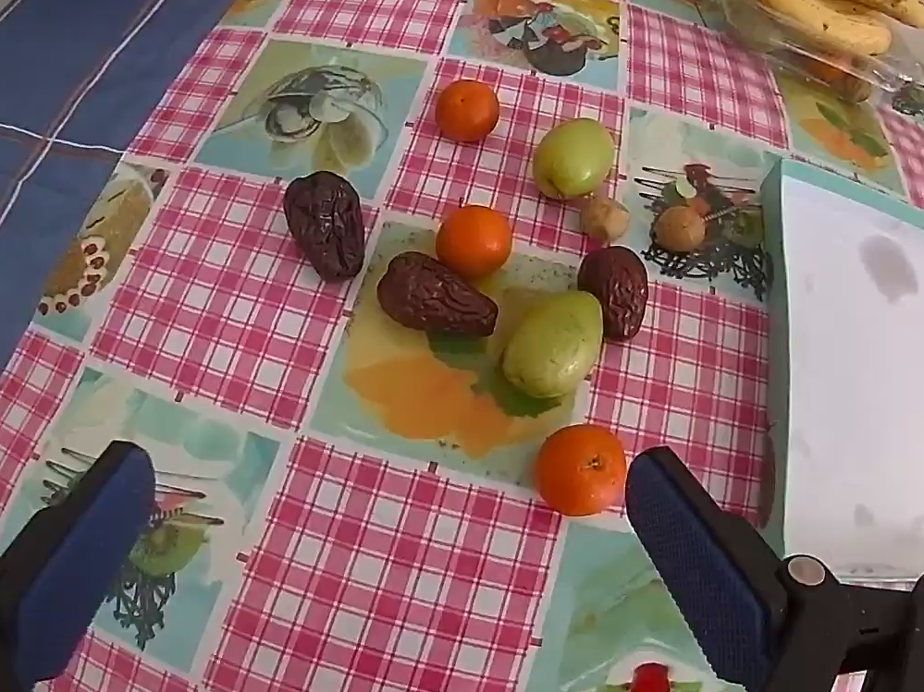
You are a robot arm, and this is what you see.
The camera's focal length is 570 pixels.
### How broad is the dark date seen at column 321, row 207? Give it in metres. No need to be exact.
0.03 metres

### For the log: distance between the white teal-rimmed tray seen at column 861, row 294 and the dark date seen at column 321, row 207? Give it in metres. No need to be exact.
0.32 metres

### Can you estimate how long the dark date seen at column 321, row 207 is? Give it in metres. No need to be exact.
0.05 metres

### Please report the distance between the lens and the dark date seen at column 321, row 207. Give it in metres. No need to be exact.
0.26 metres

